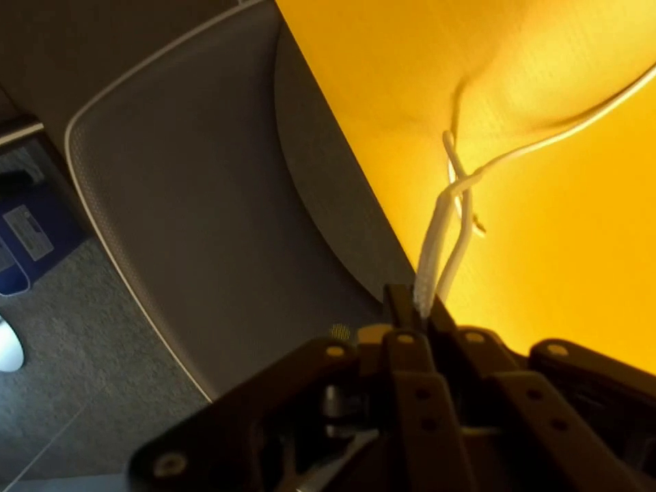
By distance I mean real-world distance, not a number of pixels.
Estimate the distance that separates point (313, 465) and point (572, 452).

5.8 cm

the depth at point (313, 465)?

11.5 cm

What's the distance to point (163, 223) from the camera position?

46.3 cm

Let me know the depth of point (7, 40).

173.6 cm

